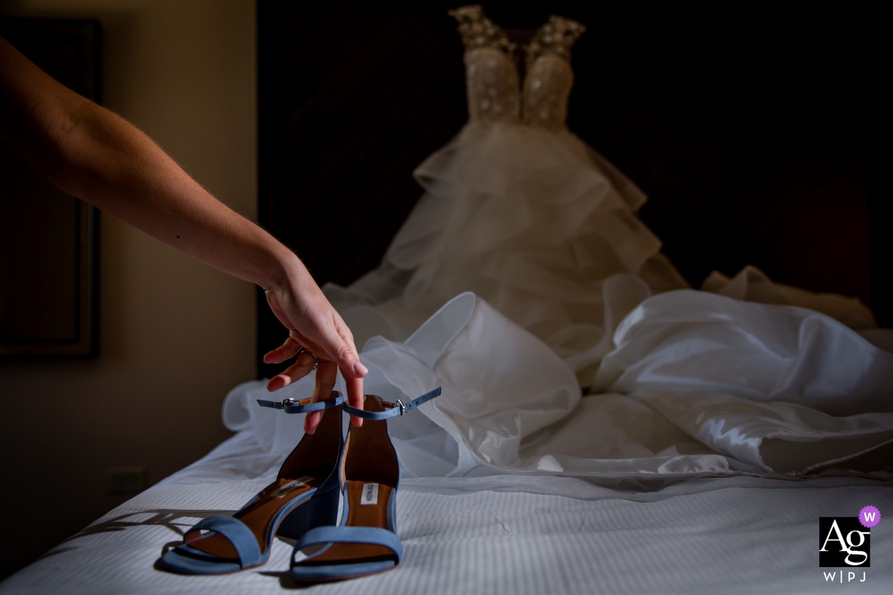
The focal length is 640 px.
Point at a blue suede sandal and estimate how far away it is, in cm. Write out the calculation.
Position in the image: (361, 502)
Opposite edges: (337, 579), (398, 401)
Size in pixels = sqrt((398 - 337)**2 + (579 - 401)**2) = 188 px
Real size ~ 17.7 cm
Distance = focal length * real size / size in pixels = 640 * 17.7 / 188 = 60.3 cm
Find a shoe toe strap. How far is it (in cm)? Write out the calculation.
Position in the image: (350, 538)
Opposite edges: (299, 539), (399, 540)
Size in pixels = sqrt((399 - 299)**2 + (540 - 539)**2) = 100 px
Real size ~ 8.1 cm
Distance = focal length * real size / size in pixels = 640 * 8.1 / 100 = 51.8 cm
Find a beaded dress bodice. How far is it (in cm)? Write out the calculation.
Position in the image: (504, 76)
Opposite edges: (451, 15), (567, 97)
Size in pixels = sqrt((567 - 451)**2 + (97 - 15)**2) = 142 px
Real size ~ 34.4 cm
Distance = focal length * real size / size in pixels = 640 * 34.4 / 142 = 155.0 cm
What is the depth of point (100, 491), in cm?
149.4
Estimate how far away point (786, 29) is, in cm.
167.6
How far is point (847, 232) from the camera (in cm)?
162.2
